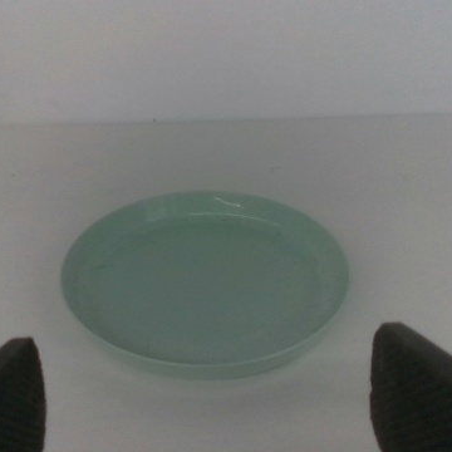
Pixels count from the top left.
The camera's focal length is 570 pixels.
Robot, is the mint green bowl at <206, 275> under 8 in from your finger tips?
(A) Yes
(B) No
B

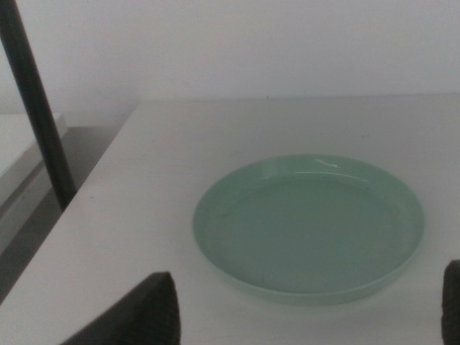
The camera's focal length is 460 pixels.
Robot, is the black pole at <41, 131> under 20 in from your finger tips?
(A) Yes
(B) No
A

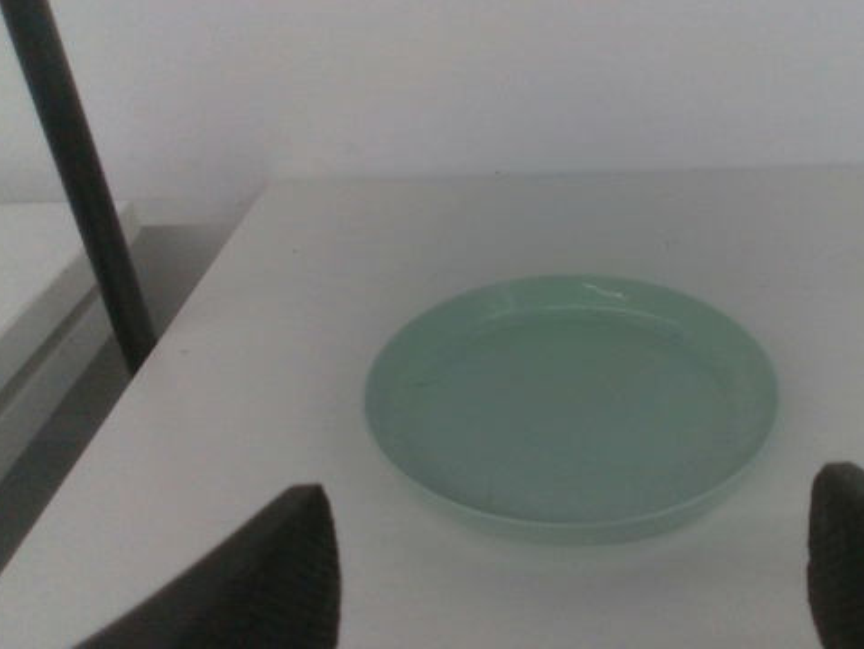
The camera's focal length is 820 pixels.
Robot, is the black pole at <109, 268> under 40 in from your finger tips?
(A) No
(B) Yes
B

